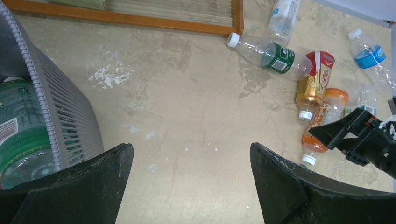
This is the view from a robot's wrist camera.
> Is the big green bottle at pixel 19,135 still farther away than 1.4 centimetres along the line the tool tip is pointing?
yes
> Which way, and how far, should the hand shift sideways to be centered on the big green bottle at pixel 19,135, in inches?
6.6 inches to the left
